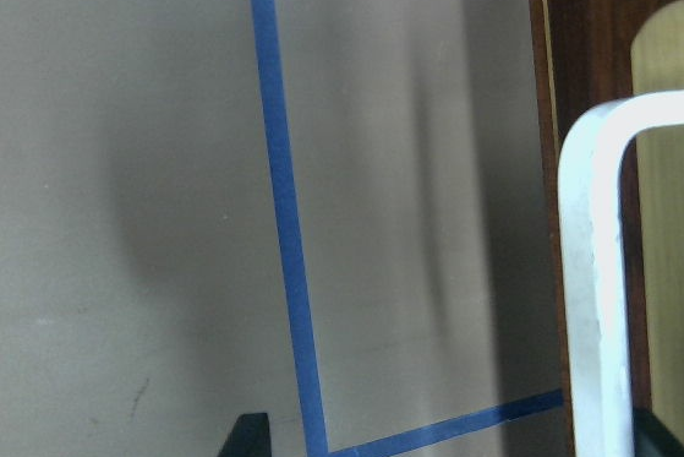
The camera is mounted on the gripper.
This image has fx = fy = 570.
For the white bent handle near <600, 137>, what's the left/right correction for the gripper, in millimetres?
37 mm right
